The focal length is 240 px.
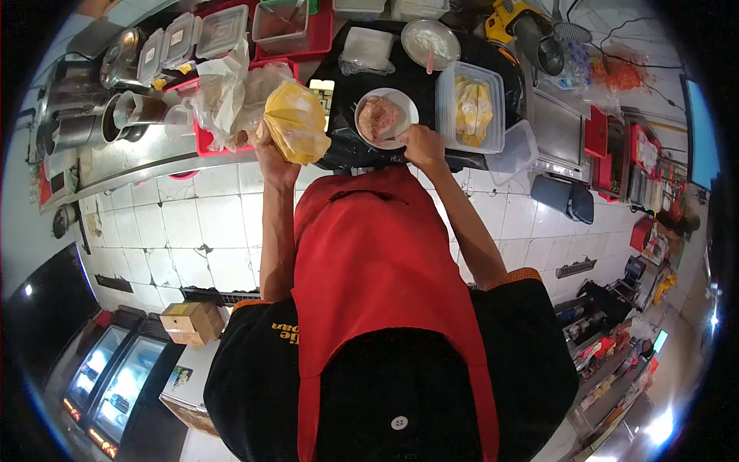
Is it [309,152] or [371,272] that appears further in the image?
[309,152]

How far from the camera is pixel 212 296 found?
1.681 meters

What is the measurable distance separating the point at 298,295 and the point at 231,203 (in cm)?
148.7

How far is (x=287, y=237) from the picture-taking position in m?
0.439

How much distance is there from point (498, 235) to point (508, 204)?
0.918 ft

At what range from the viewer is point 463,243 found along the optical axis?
1.476 feet

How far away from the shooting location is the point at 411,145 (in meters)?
0.471

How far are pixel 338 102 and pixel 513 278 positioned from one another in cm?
59.2

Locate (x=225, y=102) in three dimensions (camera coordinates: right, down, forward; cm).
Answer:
(-31.8, -29.7, 41.4)

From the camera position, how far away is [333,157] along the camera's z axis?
639 mm

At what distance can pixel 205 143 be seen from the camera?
498 mm

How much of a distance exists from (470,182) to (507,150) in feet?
3.187

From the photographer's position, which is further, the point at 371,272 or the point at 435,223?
the point at 435,223

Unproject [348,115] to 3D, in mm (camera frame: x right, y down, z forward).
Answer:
(-44, -319, 594)

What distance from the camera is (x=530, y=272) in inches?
13.06

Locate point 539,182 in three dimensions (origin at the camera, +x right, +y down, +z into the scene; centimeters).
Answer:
(151.9, -43.3, 162.7)

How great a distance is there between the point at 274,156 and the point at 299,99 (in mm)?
111

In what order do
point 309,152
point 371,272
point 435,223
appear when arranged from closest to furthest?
point 371,272, point 309,152, point 435,223

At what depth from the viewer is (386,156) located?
638 mm

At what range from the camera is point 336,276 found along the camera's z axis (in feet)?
0.944

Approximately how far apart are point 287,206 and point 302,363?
29.9cm

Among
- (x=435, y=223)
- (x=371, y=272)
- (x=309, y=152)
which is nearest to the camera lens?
(x=371, y=272)
